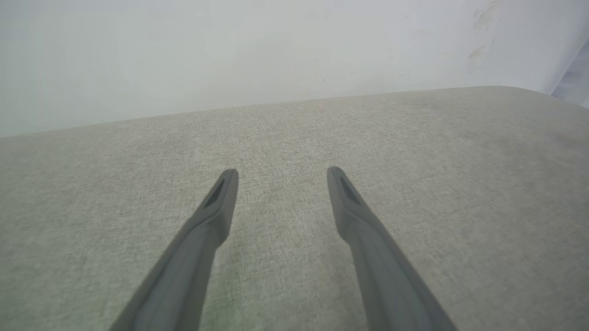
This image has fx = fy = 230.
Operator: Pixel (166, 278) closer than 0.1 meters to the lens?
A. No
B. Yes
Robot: B. Yes
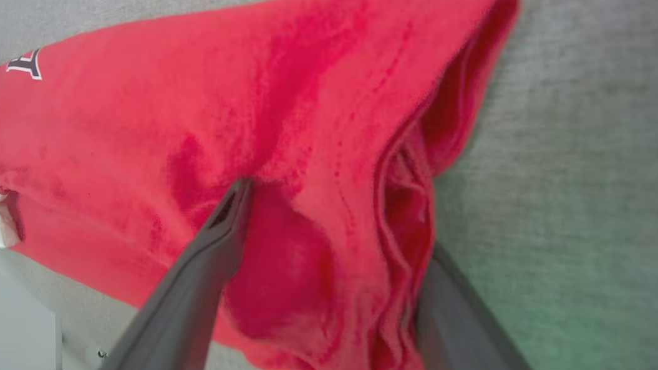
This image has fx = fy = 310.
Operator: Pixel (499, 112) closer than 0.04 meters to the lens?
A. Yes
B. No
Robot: B. No
